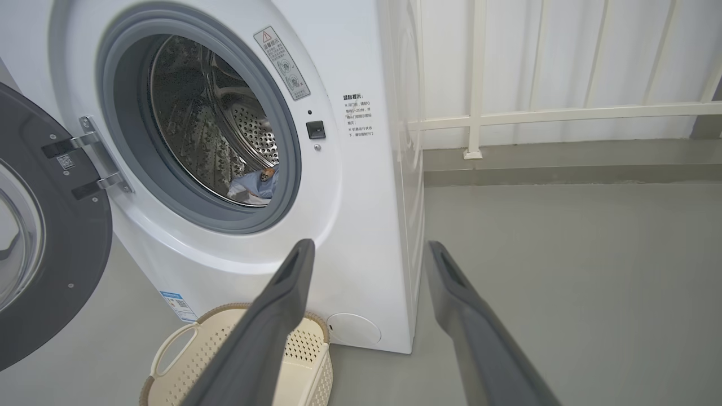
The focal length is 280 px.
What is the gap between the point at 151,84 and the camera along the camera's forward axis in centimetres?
44.8

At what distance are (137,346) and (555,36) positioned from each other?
1.456m

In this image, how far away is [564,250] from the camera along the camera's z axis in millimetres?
687

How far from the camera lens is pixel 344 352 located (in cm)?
56.1

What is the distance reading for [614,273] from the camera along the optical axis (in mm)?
604

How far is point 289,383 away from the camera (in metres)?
0.526

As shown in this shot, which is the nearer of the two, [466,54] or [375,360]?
[375,360]

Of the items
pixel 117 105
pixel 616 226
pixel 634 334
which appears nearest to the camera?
pixel 117 105

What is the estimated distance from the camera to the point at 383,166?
323 millimetres

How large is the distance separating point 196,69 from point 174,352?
0.685 meters

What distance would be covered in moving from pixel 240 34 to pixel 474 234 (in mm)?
729

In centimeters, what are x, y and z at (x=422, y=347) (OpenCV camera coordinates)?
(11.6, 28.4, 54.2)

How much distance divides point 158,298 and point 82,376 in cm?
23.3

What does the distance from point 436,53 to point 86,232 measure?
1.013 m

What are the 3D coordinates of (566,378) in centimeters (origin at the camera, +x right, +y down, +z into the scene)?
(34.2, 29.5, 44.9)

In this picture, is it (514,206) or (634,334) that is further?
(514,206)

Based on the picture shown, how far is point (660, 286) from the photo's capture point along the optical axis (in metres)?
0.554

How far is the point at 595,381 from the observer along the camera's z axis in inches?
17.16

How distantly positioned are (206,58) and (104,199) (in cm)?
39.3

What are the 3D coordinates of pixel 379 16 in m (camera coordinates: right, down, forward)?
(0.015, -0.175, 0.253)

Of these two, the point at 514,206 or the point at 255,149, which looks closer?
the point at 255,149

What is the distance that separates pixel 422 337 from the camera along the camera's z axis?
1.837 feet

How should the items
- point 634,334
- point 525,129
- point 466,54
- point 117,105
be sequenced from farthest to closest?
1. point 525,129
2. point 466,54
3. point 634,334
4. point 117,105
